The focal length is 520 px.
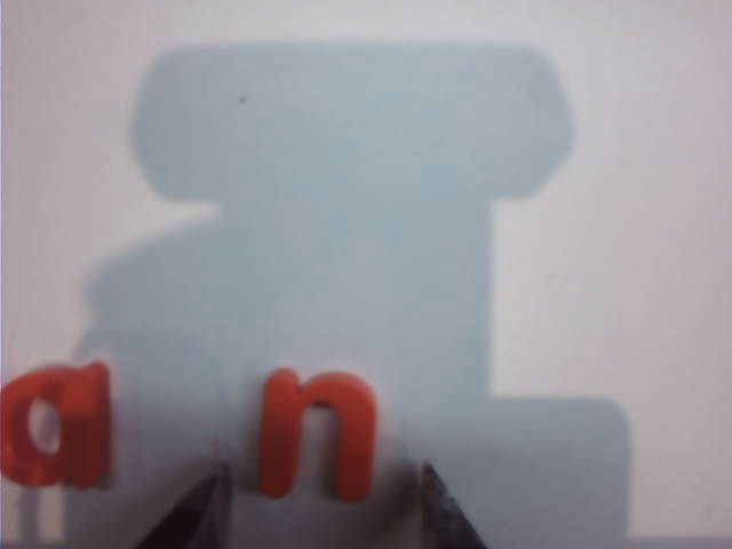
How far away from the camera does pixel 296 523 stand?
0.104m

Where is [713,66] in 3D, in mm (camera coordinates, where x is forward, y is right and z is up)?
(99, 65, 39)

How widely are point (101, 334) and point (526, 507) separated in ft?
0.296

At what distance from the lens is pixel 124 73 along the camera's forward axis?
98 millimetres

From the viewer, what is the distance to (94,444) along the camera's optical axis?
0.099 metres

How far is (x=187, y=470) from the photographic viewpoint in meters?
0.103

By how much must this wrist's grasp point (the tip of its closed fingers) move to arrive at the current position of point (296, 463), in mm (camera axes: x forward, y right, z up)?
(7, -6, 0)

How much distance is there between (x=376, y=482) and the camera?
0.104 m

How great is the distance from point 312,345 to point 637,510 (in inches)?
2.87

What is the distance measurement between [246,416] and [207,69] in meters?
0.067

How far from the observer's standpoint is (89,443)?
0.324ft

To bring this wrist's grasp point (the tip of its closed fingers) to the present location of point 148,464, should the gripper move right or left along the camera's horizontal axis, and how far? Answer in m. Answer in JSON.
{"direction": "left", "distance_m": 0.035}

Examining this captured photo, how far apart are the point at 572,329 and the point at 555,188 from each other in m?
0.028

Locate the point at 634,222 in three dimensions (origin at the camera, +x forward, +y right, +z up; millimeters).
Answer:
(101, 51, 10)

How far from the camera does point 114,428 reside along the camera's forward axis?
0.103 metres

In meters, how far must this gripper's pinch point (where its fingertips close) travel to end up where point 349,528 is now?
0.017

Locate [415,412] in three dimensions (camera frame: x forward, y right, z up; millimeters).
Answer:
(103, 9, -28)

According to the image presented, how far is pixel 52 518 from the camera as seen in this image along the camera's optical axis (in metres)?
0.104

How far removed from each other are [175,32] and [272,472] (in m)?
0.085

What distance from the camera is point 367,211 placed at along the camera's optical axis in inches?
3.95

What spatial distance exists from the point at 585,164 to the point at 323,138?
0.166 ft
